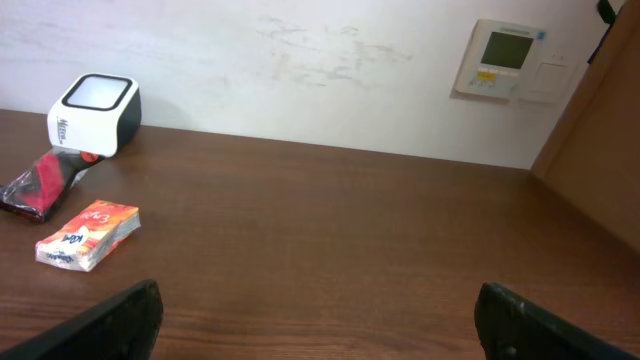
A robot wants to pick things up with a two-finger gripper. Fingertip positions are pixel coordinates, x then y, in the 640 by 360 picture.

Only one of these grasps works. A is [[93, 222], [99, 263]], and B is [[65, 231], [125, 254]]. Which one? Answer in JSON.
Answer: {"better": "B", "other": "too_narrow"}

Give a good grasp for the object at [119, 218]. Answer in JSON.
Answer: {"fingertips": [[60, 273], [142, 222]]}

